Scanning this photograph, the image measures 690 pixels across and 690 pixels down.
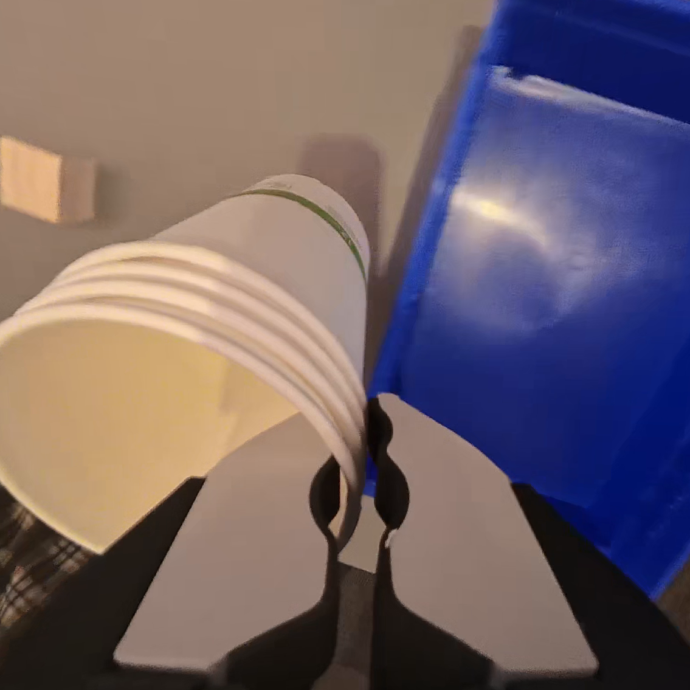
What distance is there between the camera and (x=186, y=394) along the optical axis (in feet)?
0.501

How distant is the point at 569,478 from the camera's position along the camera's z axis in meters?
0.374

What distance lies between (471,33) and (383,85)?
55mm

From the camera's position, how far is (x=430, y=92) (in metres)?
0.331

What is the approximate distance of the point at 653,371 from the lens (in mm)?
345

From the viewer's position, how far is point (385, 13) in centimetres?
32.5

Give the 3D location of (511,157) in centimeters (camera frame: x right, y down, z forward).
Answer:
(10.4, -10.8, 33.0)

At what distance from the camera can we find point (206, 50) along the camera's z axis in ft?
1.132

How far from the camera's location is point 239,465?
96 millimetres

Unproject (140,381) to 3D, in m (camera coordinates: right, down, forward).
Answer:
(-0.058, 0.013, 0.143)

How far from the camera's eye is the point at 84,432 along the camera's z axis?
131mm

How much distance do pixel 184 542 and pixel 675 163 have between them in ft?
1.168
